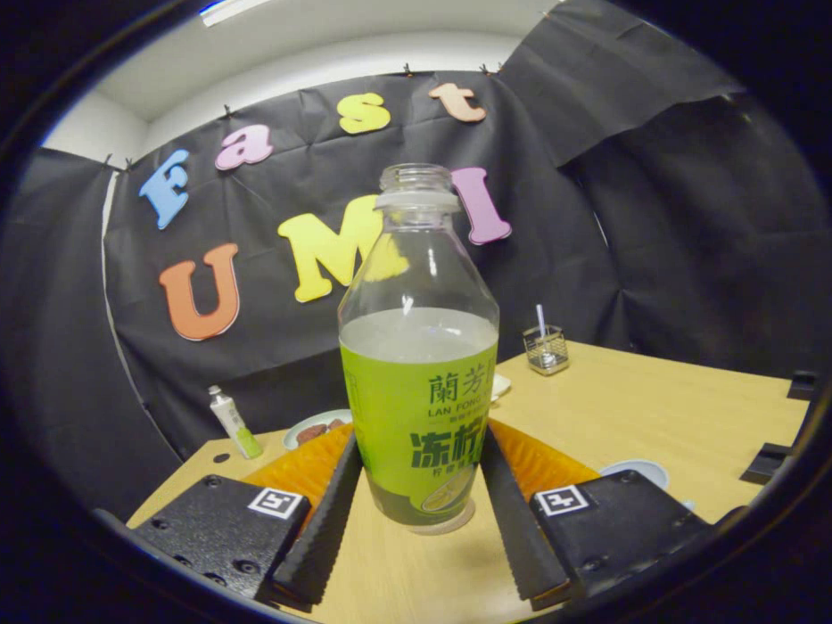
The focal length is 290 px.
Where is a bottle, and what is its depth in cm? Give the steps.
Pixel: (416, 306)
Endpoints: (341, 348), (496, 348)
Size in pixels = 496 - 341 = 155 px
Real size ≈ 5.3 cm
Distance = focal length × real size / size in pixels = 290 × 5.3 / 155 = 9.9 cm
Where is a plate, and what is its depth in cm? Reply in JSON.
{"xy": [325, 417], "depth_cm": 63.5}
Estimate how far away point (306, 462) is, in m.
0.093
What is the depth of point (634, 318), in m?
0.859
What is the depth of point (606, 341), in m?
0.881
